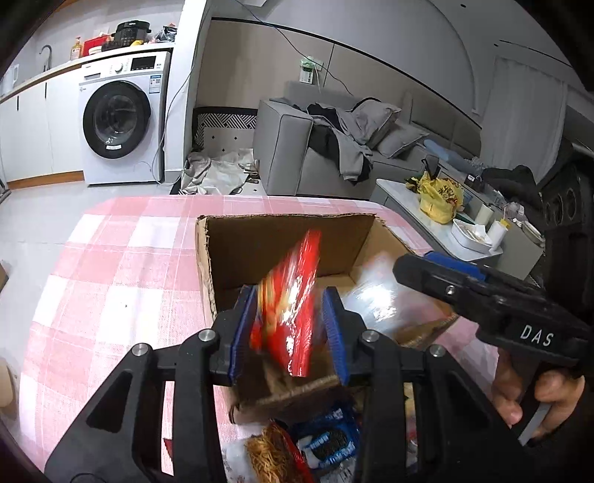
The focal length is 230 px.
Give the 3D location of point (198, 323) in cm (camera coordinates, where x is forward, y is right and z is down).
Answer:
(27.3, -12.4, 12.2)

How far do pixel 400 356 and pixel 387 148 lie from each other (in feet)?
8.24

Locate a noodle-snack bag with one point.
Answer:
(275, 456)

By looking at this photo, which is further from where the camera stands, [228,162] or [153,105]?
[228,162]

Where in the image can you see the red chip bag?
(293, 297)

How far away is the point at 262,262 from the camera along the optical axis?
0.29 m

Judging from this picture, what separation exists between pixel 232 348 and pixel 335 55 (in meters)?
2.90

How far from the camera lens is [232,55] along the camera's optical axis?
187.3cm

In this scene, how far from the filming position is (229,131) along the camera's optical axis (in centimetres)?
250.3

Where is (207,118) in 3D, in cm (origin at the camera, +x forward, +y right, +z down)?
(233.9, -97.9, -134.3)

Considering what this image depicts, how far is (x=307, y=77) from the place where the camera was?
2.17 meters

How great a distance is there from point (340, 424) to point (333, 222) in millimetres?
251

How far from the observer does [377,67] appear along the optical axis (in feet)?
7.09

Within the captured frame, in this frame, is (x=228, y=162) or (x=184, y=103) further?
(x=228, y=162)

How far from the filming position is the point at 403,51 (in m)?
2.01

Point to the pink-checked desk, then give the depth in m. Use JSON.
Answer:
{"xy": [111, 266], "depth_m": 0.304}

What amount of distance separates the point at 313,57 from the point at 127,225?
2.63 meters

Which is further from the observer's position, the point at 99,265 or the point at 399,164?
the point at 399,164

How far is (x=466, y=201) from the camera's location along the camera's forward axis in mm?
1353

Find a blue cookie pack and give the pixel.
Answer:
[326,443]

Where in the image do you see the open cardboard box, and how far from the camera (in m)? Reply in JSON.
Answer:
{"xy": [289, 237], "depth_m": 0.285}

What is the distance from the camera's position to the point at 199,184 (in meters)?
1.88
